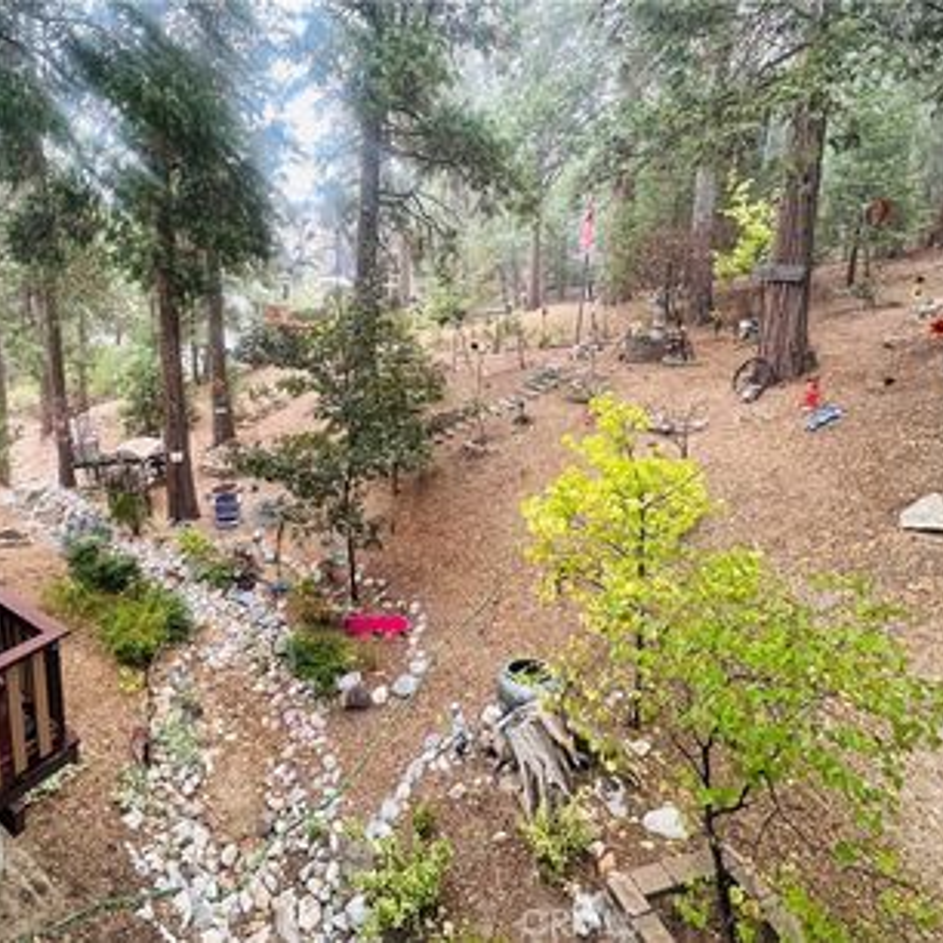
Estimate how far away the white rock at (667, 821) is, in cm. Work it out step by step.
Edges: (641, 822), (685, 822)
Actual size ≈ 28.5 cm
Size in pixels = 685 - 641 = 44 px
Focal length ≈ 740 px
Distance from the camera = focal length · actual size / size in pixels = 740 · 28.5 / 44 = 479.3 cm
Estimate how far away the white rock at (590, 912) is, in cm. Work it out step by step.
Edges: (587, 892), (587, 938)
Actual size ≈ 26.9 cm
Size in pixels = 938 - 892 = 46 px
Distance from the camera = focal length · actual size / size in pixels = 740 · 26.9 / 46 = 432.7 cm
